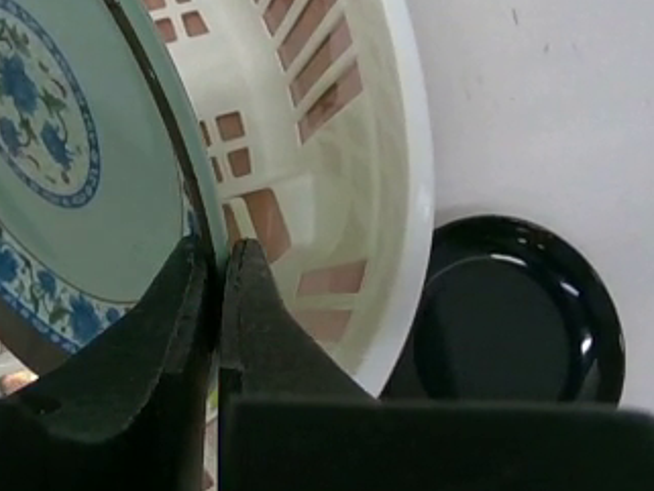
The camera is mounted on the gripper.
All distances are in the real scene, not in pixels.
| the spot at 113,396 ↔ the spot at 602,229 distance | 47.4 cm |
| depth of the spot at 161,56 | 12.7 cm |
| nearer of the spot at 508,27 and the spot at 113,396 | the spot at 113,396 |
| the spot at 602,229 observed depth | 51.2 cm |
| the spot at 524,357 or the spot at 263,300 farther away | the spot at 524,357 |
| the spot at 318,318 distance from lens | 36.6 cm |
